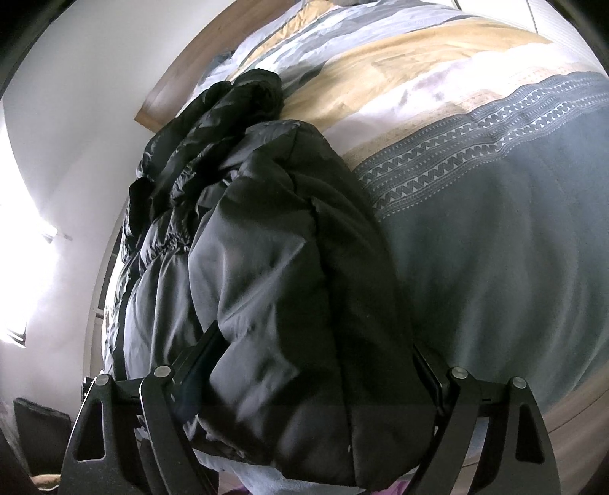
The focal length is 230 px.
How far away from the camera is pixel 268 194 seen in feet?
0.295

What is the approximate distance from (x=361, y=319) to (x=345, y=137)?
0.506 feet

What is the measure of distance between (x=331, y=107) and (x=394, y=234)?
0.548 ft

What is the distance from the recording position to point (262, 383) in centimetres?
6.0

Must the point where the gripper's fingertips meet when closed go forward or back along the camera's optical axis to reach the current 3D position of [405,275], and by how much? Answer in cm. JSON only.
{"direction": "back", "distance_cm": 2.3}

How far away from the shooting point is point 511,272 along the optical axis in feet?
0.248

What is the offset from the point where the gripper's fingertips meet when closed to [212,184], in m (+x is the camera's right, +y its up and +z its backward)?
(-0.097, 0.110, -0.079)

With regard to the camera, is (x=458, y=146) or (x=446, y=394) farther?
(x=458, y=146)

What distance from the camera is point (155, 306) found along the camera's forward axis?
0.539ft

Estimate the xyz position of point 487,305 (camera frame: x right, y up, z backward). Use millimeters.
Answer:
(76, -20, -78)

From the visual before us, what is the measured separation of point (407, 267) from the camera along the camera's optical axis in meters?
0.107

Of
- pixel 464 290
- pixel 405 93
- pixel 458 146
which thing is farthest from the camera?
pixel 405 93

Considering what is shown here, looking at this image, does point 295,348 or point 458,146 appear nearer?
point 295,348

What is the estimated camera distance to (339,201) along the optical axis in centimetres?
9.5

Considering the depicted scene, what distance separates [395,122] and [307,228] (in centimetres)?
13.0

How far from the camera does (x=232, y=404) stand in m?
0.061

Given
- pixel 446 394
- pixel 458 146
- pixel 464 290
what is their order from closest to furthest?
pixel 446 394
pixel 464 290
pixel 458 146

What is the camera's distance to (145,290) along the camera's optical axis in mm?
178

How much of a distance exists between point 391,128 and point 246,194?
0.122 metres

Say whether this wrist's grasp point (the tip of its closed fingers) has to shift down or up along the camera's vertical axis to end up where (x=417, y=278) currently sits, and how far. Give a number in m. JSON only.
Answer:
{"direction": "up", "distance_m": 0.027}

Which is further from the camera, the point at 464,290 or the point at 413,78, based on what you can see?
the point at 413,78

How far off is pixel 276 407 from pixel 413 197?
118 mm

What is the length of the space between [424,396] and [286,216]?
0.253 ft

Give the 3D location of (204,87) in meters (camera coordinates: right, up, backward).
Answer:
(-0.756, 1.230, -1.217)

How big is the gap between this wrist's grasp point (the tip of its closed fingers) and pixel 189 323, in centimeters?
7.8

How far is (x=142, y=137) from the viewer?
1.580 metres

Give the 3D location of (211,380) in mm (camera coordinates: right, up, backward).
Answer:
(-35, -43, -70)
